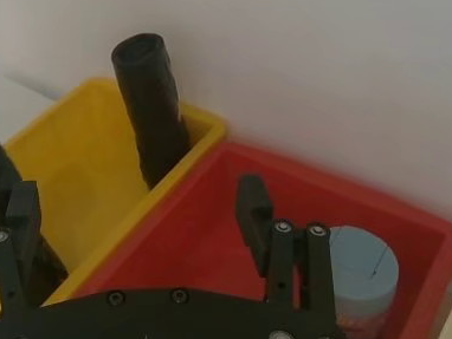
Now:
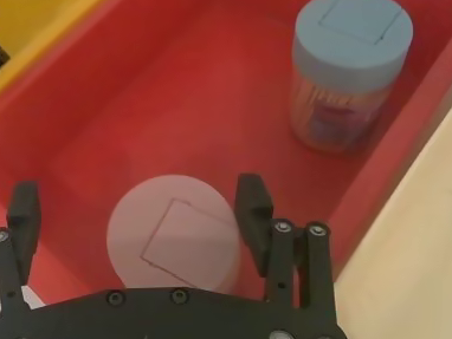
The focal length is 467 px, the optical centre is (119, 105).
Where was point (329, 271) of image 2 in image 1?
on the gripper
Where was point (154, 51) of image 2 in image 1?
[183, 254]
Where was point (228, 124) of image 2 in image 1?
hidden
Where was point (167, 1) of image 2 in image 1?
[194, 213]
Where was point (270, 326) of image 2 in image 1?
on the gripper
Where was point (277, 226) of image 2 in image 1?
on the gripper
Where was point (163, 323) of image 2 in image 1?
on the gripper
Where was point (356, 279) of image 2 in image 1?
out of view
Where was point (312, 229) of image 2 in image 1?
on the gripper
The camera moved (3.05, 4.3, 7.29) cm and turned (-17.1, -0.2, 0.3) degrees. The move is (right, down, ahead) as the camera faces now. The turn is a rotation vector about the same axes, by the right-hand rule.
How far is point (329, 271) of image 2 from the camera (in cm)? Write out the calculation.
Match in image 1: it moves with the camera, so can't triangulate
Depth by eye: about 13.4 cm
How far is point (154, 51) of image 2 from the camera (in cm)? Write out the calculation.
Match in image 1: (183, 254)
Lens distortion: small
Corrected for the turn = (183, 254) rotated by (17.1, 0.2, -0.3) degrees = (182, 110)
Shift in y = 110 - 51 = 59 px
Pixels from centre = 110 - 105 = 5 px
Depth = (focal length * move down - pixels from centre * move ahead) / shift = (467 * 4.3 - 5 * 7.29) / 59 = (2008.1 - 36.45) / 59 = 1971.65 / 59 = 33.4 cm
